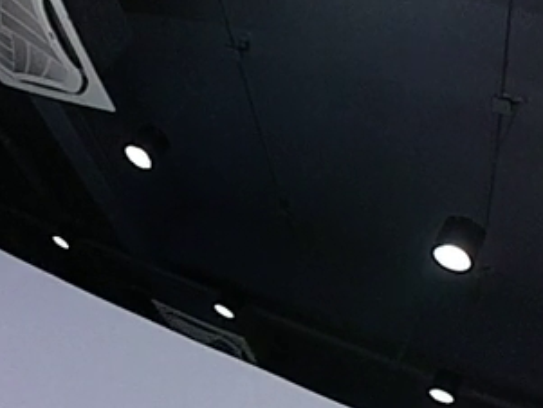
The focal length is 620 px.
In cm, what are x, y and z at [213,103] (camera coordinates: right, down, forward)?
(-33.7, -57.7, 352.5)

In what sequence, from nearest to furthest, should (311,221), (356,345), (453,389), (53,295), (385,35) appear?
(53,295)
(385,35)
(311,221)
(453,389)
(356,345)

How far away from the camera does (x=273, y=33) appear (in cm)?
287.8

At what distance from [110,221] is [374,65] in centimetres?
268.8

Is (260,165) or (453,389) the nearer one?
(260,165)

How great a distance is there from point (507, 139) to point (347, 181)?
105.2cm

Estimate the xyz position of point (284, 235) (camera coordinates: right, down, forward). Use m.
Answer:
(0.087, 0.216, 4.213)

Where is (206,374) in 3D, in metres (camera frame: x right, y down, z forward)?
(-0.072, 0.180, 0.637)

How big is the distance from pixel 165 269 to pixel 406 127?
272.4 cm

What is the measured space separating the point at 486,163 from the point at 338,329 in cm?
228.7

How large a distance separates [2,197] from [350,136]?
10.984 feet

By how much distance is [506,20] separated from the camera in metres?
2.225

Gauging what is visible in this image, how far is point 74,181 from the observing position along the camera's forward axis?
15.244 feet

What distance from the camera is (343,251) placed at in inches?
157.79

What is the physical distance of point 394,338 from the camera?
4.439 metres

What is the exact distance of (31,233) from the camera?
5300 mm

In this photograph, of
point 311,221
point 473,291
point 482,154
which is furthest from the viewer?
point 311,221

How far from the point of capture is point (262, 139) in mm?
3554

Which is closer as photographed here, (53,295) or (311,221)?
(53,295)

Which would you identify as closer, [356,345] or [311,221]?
[311,221]

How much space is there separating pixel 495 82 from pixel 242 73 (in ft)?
4.346

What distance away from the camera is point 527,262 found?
316.4 cm

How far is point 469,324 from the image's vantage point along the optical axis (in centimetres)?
387.8
